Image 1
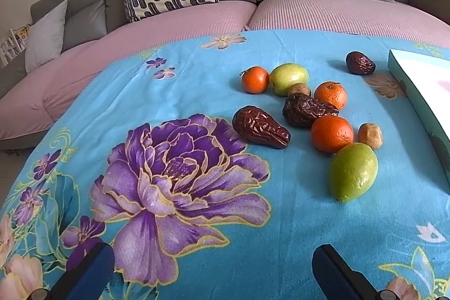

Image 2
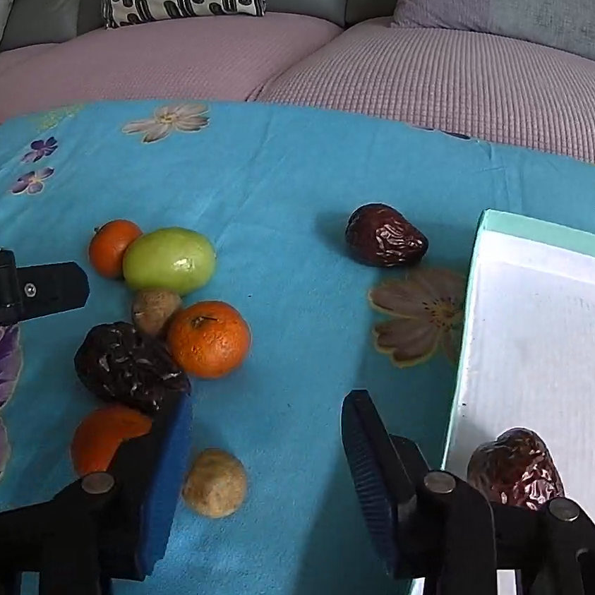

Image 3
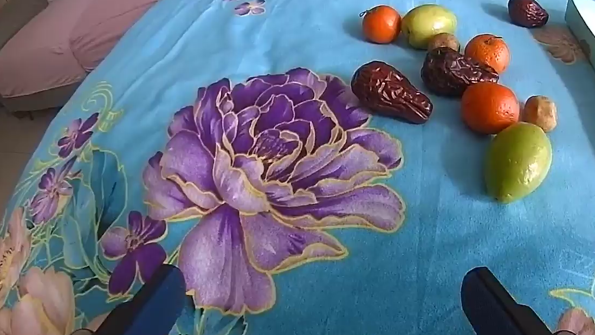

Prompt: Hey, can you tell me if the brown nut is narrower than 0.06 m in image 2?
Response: Yes

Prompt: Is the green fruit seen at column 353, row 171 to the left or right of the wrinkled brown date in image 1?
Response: Right

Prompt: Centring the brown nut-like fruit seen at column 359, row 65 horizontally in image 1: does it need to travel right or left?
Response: Left

